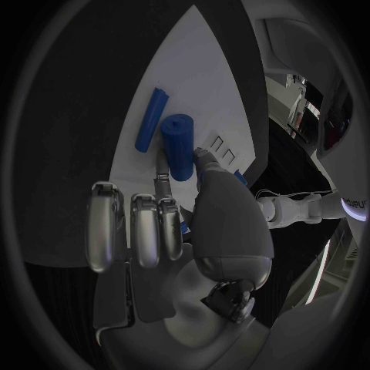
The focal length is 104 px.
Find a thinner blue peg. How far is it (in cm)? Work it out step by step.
Pixel: (150, 119)
Endpoints: (138, 150), (162, 90)
Size in pixels = sqrt((162 - 138)^2 + (150 - 90)^2) = 65 px
Physical size ≈ 4.9 cm
Depth = focal length * physical size / size in pixels = 104 * 4.9 / 65 = 7.8 cm
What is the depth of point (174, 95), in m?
0.093
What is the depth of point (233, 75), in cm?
10.4
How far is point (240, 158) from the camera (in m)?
0.247
